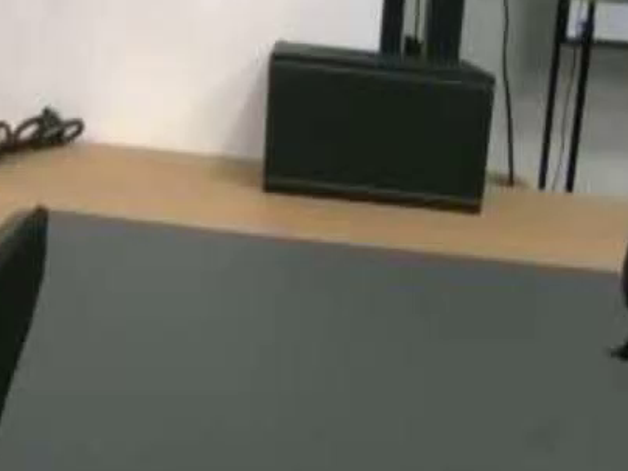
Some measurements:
Between the surface at (406, 352) and the surface at (277, 83), which is at greater depth?
Answer: Given the surface at (406, 352) and the surface at (277, 83), the farther one from the lens is the surface at (277, 83).
what depth is the surface at (265, 48) at
Measure in mm.
Answer: The surface at (265, 48) is at a depth of 783 millimeters.
Kindly provide the distance between the surface at (156, 286) and the surface at (42, 191). Measure in mm.
Answer: Between the surface at (156, 286) and the surface at (42, 191), the distance is 206 millimeters.
Kindly provide the distance between the surface at (265, 48) and the surface at (94, 244). Measure in mm.
Answer: The Euclidean distance from the surface at (265, 48) to the surface at (94, 244) measures 330 millimeters.
What's the distance from my viewpoint to the surface at (566, 212)? Measure in mm.
Answer: The surface at (566, 212) has a depth from the camera of 734 millimeters.
Let me know the depth of the surface at (42, 191). Measure in mm.
Answer: Measured from the camera, the surface at (42, 191) is 613 millimeters away.
Could you work out the distance between the surface at (406, 352) and the surface at (566, 212)? Measure in mm.
Answer: Taking depth into account, the surface at (406, 352) and the surface at (566, 212) are 374 millimeters apart.
Depth to the surface at (94, 244), please. Measure in mm.
Answer: The z-distance from the camera to the surface at (94, 244) is 506 millimeters.
